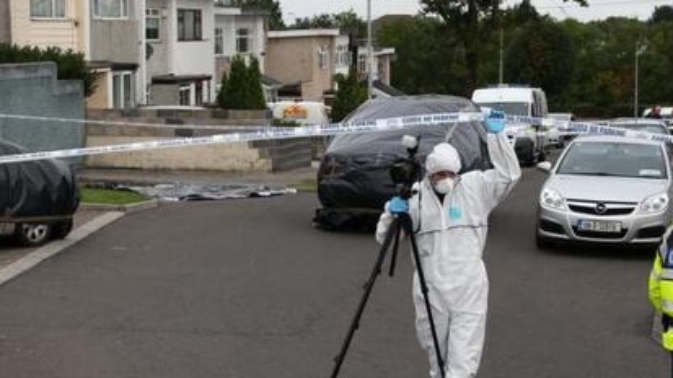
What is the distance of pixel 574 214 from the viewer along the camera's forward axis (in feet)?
56.0

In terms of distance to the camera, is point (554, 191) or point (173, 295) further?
point (554, 191)

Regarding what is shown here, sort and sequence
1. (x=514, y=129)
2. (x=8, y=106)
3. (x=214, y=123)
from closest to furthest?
(x=514, y=129), (x=8, y=106), (x=214, y=123)

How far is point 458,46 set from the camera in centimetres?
6404

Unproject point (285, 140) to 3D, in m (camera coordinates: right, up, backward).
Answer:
(-1.22, 1.16, -33.61)

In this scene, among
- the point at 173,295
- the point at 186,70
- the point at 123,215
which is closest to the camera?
the point at 173,295

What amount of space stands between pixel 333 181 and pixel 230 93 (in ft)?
86.2

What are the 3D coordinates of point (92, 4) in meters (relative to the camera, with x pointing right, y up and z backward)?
(-7.22, 5.46, -40.98)

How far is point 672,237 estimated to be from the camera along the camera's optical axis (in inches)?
281

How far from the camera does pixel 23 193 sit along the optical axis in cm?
1665

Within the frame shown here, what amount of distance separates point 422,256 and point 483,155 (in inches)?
435

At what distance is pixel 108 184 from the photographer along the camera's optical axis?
26.4m

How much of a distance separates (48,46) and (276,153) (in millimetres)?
8691

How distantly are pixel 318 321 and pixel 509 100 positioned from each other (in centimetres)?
2534

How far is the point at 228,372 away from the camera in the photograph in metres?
10.2

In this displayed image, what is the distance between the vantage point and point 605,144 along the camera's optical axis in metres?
19.2

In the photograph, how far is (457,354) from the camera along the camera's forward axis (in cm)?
784

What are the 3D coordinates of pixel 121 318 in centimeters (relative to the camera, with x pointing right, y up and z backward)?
(-193, -116, -1245)

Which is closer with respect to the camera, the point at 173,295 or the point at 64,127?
the point at 173,295

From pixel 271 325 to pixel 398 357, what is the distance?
5.82 feet

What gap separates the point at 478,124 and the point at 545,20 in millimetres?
58700

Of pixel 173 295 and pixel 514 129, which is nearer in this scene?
pixel 514 129

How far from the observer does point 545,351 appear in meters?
11.3
